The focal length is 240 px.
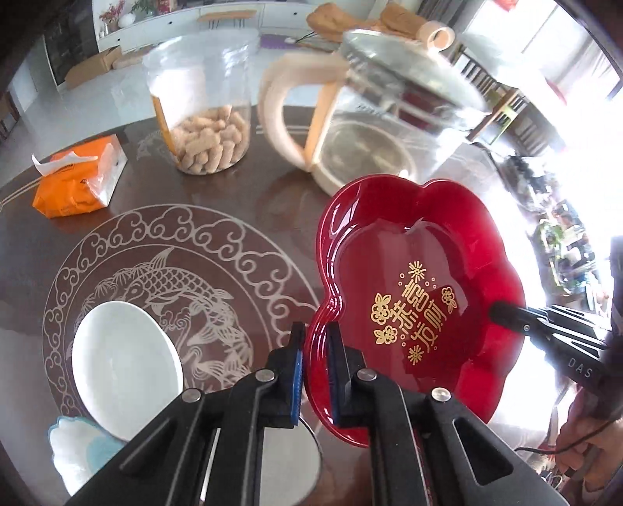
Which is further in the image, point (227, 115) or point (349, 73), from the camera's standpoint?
point (227, 115)

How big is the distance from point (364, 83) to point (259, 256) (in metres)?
0.188

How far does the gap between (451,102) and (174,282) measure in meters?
0.294

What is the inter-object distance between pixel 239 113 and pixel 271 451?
325 millimetres

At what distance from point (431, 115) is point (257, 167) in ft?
0.669

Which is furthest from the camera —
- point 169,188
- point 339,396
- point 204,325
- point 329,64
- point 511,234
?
point 511,234

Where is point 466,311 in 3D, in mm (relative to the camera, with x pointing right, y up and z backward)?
(115, -34, -154)

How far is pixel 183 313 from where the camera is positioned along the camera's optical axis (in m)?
0.200

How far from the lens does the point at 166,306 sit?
198 millimetres

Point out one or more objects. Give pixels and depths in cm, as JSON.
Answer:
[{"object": "red plate", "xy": [409, 296], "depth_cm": 15.4}]

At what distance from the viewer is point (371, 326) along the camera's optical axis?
146 millimetres

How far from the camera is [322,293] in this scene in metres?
0.235

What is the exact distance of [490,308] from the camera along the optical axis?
0.149 meters

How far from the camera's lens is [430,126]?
0.165 m

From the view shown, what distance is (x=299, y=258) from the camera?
244 millimetres

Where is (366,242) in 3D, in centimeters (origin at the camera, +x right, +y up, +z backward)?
(3.5, 1.7, -15.8)

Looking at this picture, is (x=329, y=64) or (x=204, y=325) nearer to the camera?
(x=329, y=64)

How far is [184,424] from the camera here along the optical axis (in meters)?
0.053
